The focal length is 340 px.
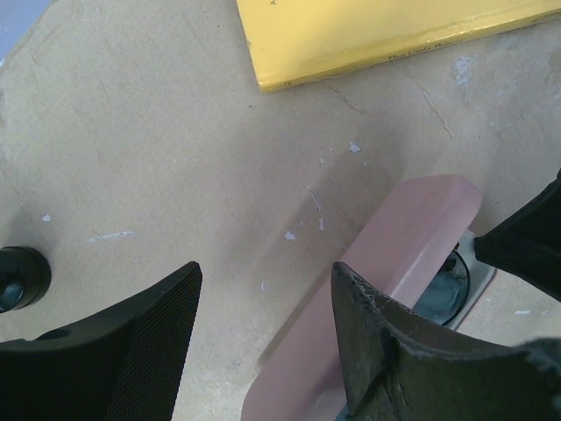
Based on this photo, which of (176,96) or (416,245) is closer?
(416,245)

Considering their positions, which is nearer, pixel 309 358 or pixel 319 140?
pixel 309 358

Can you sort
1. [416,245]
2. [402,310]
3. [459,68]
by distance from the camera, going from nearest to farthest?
[402,310] < [416,245] < [459,68]

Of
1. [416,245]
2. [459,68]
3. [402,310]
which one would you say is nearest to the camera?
[402,310]

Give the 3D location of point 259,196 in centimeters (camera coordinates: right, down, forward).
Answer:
(-1.7, -1.1, 22.4)

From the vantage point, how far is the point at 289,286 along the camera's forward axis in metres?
0.222

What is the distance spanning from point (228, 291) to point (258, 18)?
0.175 m

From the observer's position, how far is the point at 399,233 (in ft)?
0.514

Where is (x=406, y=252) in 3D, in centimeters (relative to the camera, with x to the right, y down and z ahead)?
(5.1, 1.6, 14.4)

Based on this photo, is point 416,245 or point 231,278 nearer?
point 416,245

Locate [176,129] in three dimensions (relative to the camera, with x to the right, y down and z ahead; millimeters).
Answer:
(-72, -56, 228)

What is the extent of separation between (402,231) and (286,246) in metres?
0.087

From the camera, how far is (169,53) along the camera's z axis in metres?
0.229

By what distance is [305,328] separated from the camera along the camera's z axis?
0.181 m

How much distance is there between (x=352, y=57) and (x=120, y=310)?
192 millimetres

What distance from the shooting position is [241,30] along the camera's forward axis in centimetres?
22.8

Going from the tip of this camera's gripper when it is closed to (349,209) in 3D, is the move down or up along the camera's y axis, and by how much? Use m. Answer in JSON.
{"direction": "up", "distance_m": 0.028}

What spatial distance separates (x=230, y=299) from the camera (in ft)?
0.732

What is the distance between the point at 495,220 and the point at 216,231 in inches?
7.16

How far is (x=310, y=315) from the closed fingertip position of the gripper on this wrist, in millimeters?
53

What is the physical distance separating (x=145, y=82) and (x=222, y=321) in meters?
0.168

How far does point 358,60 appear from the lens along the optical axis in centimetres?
21.0

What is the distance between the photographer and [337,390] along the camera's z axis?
13.3 centimetres

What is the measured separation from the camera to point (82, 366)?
0.060 meters

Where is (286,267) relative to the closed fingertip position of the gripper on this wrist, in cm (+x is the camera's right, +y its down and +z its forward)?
(0.9, 1.0, 7.4)

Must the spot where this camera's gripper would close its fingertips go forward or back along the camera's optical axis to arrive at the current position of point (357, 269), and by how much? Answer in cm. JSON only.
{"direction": "forward", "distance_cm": 1.9}

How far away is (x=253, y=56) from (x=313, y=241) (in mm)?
123
